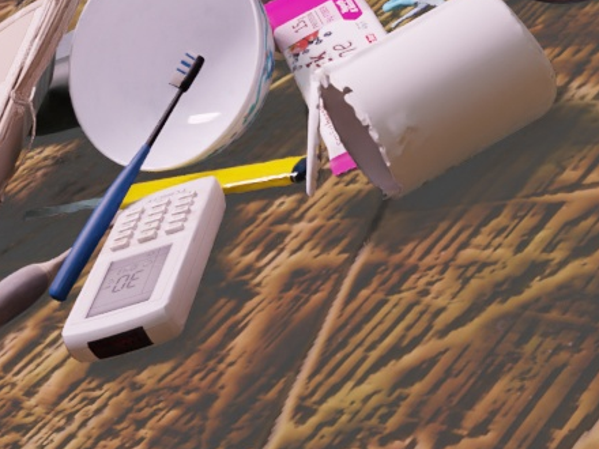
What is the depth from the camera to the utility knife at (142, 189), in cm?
74.5
